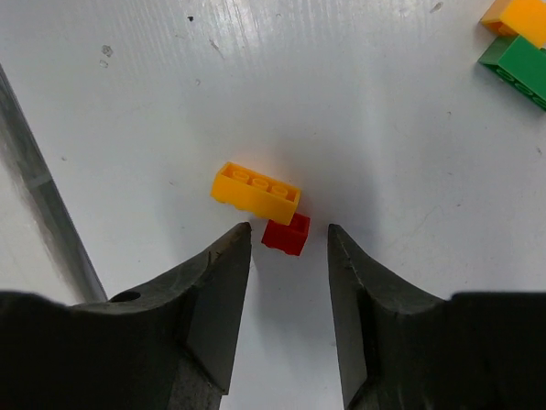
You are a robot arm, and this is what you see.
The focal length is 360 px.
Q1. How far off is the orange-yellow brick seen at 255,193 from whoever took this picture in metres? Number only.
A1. 0.131

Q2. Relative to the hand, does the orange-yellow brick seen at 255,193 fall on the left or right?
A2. left

